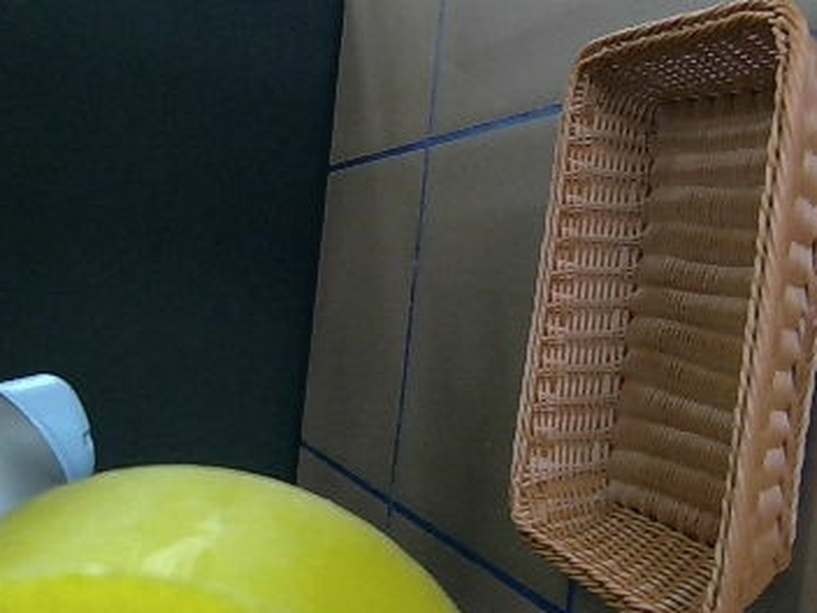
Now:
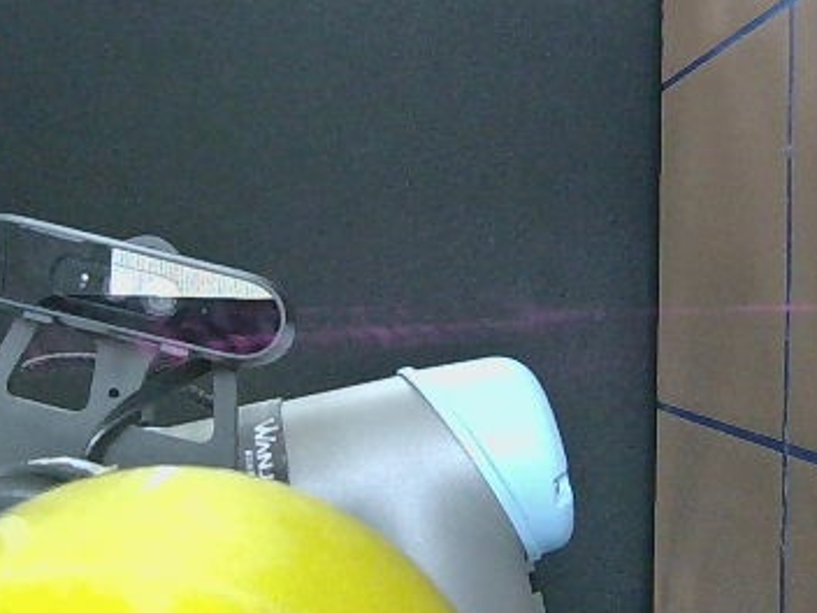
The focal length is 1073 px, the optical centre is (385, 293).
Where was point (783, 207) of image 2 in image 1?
[407, 308]
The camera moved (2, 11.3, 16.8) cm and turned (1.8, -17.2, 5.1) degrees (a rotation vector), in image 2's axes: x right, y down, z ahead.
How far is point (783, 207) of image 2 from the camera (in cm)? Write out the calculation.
Same point in image 1: (407, 308)
Lens distortion: small
Without the rotation = (407, 308) rotated by (-1.8, 17.2, -5.1) degrees = (744, 327)
Parallax in y = 327 − 207 = 120 px
Pixels from centre = 327 − 293 = 34 px
Depth = (focal length × move down − pixels from centre × move ahead) / parallax = (1073 × 11.3 − 34 × 16.8) / 120 = (12124.9 − 571.2) / 120 = 11553.7 / 120 = 96.3 cm
